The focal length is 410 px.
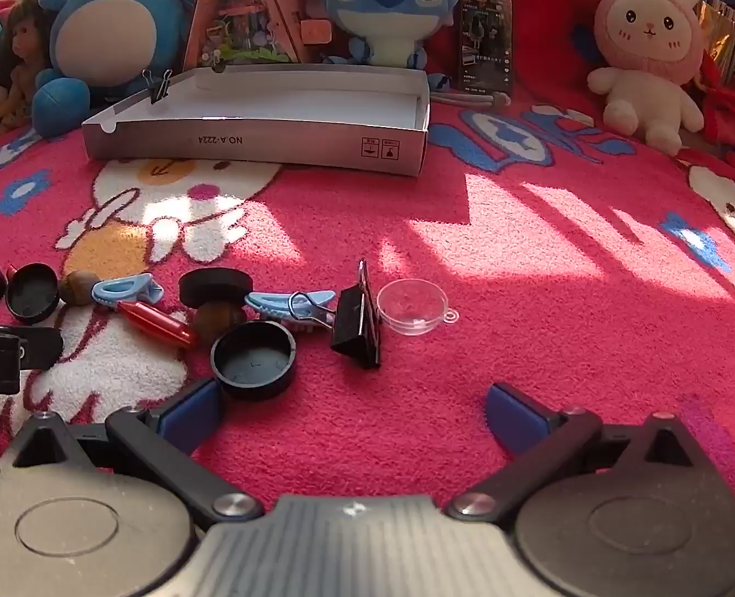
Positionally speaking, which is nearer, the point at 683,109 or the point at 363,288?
the point at 363,288

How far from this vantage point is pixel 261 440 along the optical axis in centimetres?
13.6

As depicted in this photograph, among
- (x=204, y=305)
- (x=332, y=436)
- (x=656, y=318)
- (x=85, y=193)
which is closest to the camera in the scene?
(x=332, y=436)

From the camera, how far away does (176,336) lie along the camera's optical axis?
6.20 inches

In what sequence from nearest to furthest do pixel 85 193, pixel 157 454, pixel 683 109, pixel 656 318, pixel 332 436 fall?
pixel 157 454 → pixel 332 436 → pixel 656 318 → pixel 85 193 → pixel 683 109

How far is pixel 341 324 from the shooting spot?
164mm

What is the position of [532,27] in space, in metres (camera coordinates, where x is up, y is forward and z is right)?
(0.380, 0.457, 0.238)

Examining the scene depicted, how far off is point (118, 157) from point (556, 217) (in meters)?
0.36

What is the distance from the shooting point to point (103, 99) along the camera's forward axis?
1.423 ft

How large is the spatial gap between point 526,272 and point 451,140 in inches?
7.21

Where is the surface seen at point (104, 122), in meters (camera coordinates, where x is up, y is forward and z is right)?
(0.166, 0.307, -0.250)

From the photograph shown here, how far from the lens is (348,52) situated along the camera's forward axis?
1.494 ft

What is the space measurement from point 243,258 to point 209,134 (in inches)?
5.21

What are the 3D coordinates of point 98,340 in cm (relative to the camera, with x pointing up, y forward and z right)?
(-2.0, 16.0, -12.3)

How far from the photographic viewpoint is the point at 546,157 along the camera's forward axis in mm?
336

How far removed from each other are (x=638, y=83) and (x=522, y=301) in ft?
1.48

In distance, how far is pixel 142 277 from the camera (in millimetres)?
173

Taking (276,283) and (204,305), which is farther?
(276,283)

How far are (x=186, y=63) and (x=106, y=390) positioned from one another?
0.48 meters

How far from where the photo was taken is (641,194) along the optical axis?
302mm

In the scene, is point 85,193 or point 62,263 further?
point 85,193

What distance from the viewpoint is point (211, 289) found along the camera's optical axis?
0.16 meters

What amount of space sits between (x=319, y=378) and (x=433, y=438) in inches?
1.96
